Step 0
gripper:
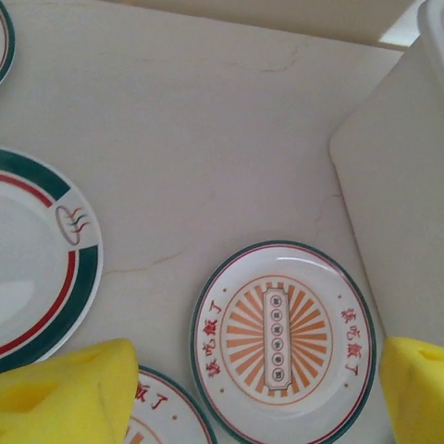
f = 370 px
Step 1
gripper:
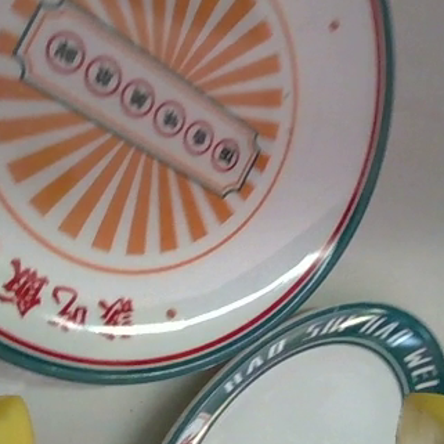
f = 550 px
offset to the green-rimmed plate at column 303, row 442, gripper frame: right: 43 millimetres, down: 129 millimetres and forward: 113 millimetres
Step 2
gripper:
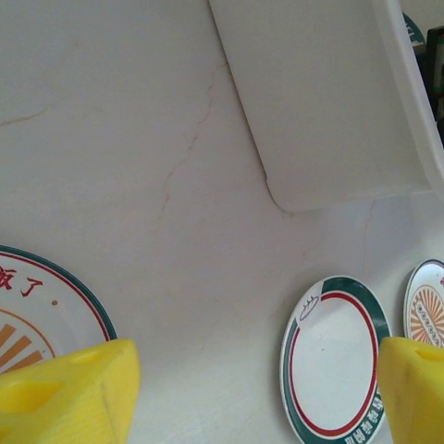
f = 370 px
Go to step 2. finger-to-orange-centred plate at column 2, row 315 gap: 196 millimetres
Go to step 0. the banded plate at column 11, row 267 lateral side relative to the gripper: left
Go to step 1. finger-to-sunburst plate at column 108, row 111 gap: 103 millimetres
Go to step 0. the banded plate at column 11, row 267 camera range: 270 millimetres
